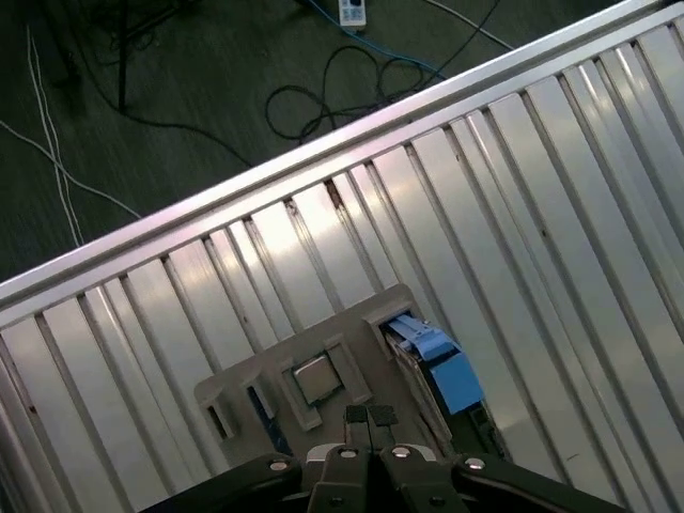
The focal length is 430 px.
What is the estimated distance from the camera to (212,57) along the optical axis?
121.8cm

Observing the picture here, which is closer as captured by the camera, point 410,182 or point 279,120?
point 410,182

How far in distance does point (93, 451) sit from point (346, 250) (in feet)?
0.93

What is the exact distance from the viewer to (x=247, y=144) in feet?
3.99

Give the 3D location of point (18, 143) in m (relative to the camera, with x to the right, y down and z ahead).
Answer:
(-0.917, -0.336, 1.197)

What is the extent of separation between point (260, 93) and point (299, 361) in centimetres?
105.0

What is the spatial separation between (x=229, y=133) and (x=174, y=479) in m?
1.03

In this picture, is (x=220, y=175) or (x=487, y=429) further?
(x=220, y=175)

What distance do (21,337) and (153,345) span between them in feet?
0.38

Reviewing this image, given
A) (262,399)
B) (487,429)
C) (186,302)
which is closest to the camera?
(487,429)

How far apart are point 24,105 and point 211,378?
1.27 meters

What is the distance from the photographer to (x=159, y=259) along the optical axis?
14.75 inches

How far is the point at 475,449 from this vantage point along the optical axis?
222mm

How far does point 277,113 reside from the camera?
1.22m

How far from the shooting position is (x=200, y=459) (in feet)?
1.21

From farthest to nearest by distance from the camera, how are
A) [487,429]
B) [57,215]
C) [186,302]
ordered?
[57,215] → [186,302] → [487,429]

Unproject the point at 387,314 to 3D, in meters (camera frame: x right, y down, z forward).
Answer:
(0.038, 0.042, 0.337)

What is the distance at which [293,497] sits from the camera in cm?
10.4

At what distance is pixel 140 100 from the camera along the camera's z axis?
120.7 centimetres

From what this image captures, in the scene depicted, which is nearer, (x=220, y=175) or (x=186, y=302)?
(x=186, y=302)

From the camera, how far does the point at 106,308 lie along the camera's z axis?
14.59 inches

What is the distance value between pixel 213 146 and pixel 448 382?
45.13 inches

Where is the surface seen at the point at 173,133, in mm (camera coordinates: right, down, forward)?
(-475, -368, 1208)
